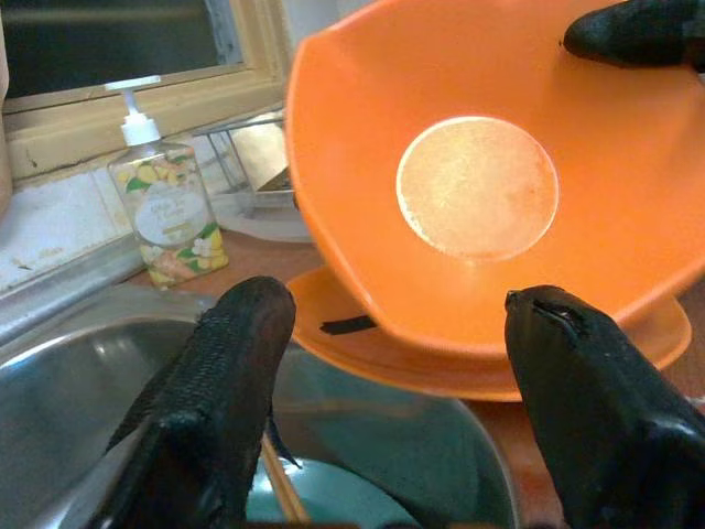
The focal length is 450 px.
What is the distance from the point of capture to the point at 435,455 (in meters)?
0.252

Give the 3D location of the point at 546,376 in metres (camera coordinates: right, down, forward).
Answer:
(0.035, 0.020, 0.081)

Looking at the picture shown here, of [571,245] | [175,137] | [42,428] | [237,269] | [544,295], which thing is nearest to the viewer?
[544,295]

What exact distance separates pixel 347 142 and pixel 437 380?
5.26 inches

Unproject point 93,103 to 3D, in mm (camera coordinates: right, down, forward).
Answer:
(-300, -185, 502)

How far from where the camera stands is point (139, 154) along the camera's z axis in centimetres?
38.7

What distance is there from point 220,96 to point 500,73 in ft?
1.544

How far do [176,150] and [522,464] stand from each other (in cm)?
36.9

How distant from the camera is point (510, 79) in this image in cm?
26.2

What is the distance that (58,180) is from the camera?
439 mm

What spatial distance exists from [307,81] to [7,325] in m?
0.340

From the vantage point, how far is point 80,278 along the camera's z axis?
42.8 cm

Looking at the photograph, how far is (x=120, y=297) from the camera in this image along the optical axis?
40.5 centimetres

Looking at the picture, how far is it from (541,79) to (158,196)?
12.60 inches

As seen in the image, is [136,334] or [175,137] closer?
[136,334]

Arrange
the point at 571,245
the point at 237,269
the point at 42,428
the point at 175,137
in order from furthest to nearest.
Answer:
1. the point at 175,137
2. the point at 237,269
3. the point at 42,428
4. the point at 571,245

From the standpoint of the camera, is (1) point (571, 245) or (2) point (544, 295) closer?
(2) point (544, 295)

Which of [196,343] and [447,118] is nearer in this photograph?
[196,343]

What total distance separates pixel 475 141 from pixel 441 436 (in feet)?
0.564

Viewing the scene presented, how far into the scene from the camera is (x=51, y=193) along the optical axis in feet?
1.420

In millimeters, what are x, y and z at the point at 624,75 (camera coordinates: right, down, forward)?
(141, -100, 232)

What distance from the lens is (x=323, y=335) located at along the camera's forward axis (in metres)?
0.268

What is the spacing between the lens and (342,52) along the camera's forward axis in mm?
239
